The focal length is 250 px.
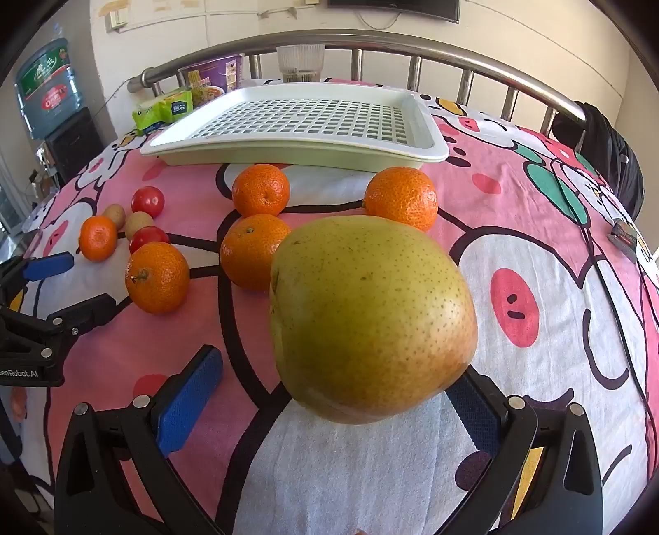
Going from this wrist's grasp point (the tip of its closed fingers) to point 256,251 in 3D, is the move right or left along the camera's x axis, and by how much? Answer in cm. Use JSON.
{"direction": "left", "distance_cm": 3.4}

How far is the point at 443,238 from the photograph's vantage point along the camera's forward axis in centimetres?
16.0

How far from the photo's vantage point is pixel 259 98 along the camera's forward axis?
34.1 cm

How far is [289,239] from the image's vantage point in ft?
0.227

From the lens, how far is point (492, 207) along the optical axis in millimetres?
185

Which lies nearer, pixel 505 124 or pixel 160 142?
pixel 160 142

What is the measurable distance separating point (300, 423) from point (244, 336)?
0.051 metres

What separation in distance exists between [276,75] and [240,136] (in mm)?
551

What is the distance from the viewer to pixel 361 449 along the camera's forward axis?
0.087 meters

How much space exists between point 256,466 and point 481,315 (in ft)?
0.454

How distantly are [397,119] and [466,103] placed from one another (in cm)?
39.0

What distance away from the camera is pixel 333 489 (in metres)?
0.076

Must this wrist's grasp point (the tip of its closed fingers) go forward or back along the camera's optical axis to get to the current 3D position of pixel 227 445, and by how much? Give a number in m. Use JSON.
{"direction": "back", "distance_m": 0.044}

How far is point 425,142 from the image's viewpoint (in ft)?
0.649

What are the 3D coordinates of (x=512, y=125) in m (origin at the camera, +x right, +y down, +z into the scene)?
(0.428, -0.346, 0.389)

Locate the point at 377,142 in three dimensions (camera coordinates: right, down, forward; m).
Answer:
(0.037, -0.098, 0.168)

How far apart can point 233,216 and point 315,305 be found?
0.145m

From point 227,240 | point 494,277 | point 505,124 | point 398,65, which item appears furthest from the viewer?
point 398,65

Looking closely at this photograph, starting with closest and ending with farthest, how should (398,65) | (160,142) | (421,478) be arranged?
(421,478)
(160,142)
(398,65)

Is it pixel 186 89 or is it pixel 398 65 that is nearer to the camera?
pixel 186 89

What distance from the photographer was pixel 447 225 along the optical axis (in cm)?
16.8

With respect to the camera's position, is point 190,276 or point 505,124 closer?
point 190,276

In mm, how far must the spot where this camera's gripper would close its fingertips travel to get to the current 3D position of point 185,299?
87

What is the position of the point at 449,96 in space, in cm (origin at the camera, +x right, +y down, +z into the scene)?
(31.1, -45.4, 46.9)

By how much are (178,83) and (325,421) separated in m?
0.958

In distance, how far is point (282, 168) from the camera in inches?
8.29

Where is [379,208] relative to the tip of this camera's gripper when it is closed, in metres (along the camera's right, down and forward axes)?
(0.029, -0.075, 0.011)
